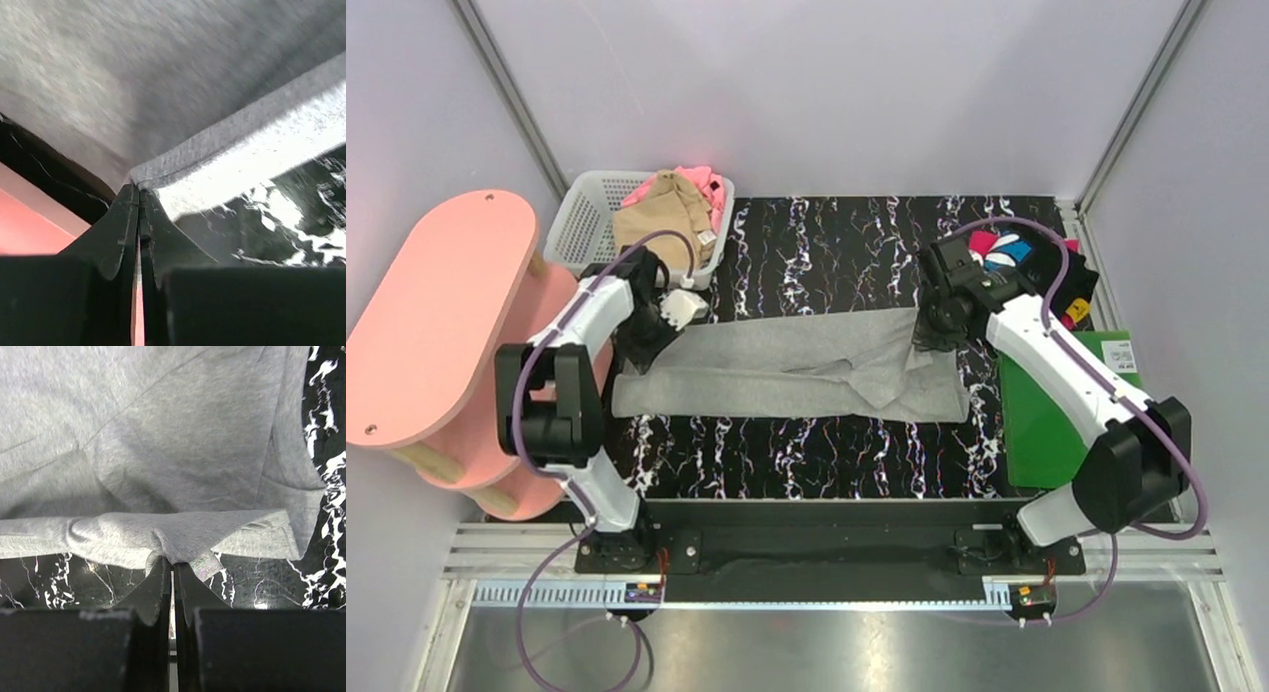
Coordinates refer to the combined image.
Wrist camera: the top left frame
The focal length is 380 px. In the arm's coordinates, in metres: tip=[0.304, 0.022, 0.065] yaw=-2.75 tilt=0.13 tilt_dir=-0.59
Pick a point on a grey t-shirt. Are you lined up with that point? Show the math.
Grey t-shirt: at (125, 22)
Going straight down, the gripper lands at: (151, 103)
Error right in the picture ≈ -0.013 m
Error up in the picture ≈ 0.043 m
Picture right, in the arm's axes = (cos(yaw), sin(yaw)) = (cos(-2.75), sin(-2.75)) = (-0.924, -0.382)
Picture up, in the arm's axes = (-sin(yaw), cos(yaw)) = (0.382, -0.924)
Move = error right · picture right + error up · picture up = -0.013 · (-0.924, -0.382) + 0.043 · (0.382, -0.924) = (0.028, -0.035) m
New position = tip + move = (0.304, 0.022) + (0.028, -0.035) = (0.332, -0.013) m
Distance to move = √(0.028² + (-0.035)²) = 0.045 m
Lined up (within 0.02 m)? 0.045 ≥ 0.02, so no
